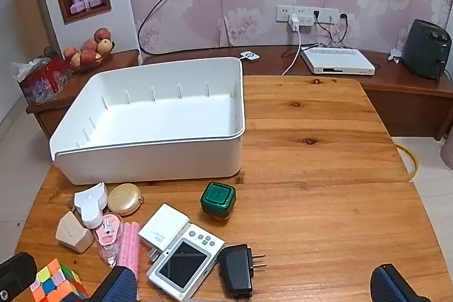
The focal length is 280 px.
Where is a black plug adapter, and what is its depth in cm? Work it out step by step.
Location: (236, 258)
Edges: (239, 244), (246, 297)
Apparent size = √((246 − 239)² + (297 − 244)²) = 53 px
True size ≈ 6.0 cm
Distance from the camera = focal length × true size ÷ apparent size = 280 × 6.0 ÷ 53 = 31.7 cm
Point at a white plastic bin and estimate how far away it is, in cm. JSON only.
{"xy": [170, 120], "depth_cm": 49.8}
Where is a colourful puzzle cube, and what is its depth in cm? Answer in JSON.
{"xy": [59, 289], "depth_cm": 24.1}
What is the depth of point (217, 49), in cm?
135.9
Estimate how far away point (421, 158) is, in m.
1.350
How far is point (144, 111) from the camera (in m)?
0.518
